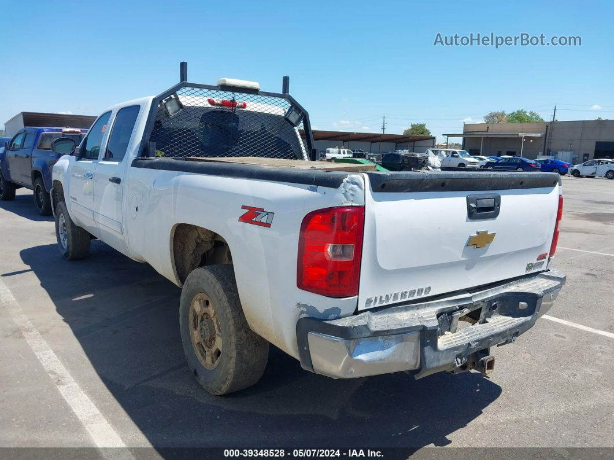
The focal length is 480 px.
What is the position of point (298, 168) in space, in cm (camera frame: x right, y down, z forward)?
(-6, -43, 337)

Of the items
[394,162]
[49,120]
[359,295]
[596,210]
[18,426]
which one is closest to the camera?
[359,295]

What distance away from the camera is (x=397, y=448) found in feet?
9.38

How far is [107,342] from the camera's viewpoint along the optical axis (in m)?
4.20

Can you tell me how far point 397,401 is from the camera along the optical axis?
3385mm

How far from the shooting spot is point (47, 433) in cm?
290

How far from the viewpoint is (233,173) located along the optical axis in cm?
306

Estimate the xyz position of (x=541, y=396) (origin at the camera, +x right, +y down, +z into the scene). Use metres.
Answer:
(1.72, 1.22, 3.53)

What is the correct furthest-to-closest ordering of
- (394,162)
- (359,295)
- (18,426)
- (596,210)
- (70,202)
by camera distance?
(596,210) → (70,202) → (394,162) → (18,426) → (359,295)

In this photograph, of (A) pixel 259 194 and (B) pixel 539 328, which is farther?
(B) pixel 539 328

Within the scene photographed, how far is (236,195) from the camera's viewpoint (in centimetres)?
292

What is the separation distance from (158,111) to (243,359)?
274cm

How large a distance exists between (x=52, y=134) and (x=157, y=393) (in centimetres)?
977

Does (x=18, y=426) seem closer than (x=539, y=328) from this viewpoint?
Yes

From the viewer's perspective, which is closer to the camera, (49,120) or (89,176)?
(89,176)

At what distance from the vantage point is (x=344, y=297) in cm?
245

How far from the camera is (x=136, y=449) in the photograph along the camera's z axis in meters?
2.76

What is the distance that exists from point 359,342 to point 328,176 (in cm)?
84

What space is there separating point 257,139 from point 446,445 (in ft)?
12.0

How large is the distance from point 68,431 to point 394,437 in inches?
78.1

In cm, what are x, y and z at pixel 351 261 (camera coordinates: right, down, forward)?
(22, 16, 242)

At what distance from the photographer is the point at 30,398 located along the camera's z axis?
10.7 ft

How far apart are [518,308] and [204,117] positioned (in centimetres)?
351
